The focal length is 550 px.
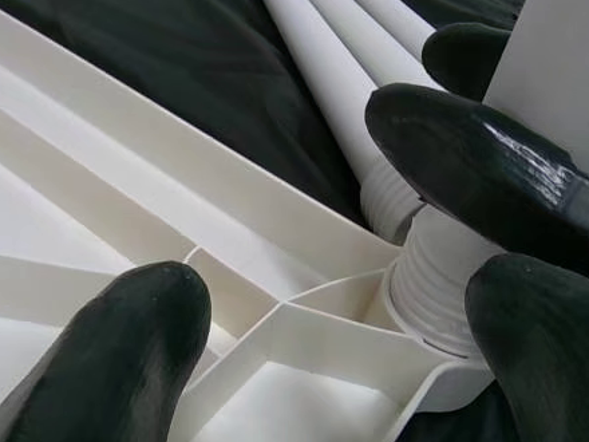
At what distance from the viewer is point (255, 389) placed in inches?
7.00

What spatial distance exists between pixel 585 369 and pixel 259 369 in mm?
130

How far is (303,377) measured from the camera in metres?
0.18

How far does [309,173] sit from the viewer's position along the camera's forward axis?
300 millimetres

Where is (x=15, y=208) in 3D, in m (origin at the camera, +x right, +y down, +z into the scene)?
(-0.114, -0.005, 0.226)

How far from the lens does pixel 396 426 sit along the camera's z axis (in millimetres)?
164

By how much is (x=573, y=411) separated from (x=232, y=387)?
0.401ft

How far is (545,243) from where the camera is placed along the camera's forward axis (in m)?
0.11

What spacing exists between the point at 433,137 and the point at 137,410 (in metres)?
0.09

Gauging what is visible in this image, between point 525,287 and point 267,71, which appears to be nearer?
point 525,287

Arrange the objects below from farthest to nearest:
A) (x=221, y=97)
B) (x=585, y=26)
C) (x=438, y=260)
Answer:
(x=221, y=97) > (x=438, y=260) > (x=585, y=26)

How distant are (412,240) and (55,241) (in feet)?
0.45

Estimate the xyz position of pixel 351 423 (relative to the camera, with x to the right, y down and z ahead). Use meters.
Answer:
(0.019, 0.066, 0.174)

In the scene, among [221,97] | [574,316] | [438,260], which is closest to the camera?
[574,316]

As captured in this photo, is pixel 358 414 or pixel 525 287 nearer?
pixel 525 287

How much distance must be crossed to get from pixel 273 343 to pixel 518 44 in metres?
0.11

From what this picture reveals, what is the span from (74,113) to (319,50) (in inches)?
6.29

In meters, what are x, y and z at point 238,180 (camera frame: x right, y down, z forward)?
(-0.024, -0.018, 0.248)

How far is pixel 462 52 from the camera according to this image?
0.17 metres

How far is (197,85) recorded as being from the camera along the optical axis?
34.7 cm

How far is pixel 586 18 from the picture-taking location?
108 millimetres

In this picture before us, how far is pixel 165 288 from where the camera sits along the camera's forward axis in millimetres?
84

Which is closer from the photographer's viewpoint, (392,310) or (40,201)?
(392,310)
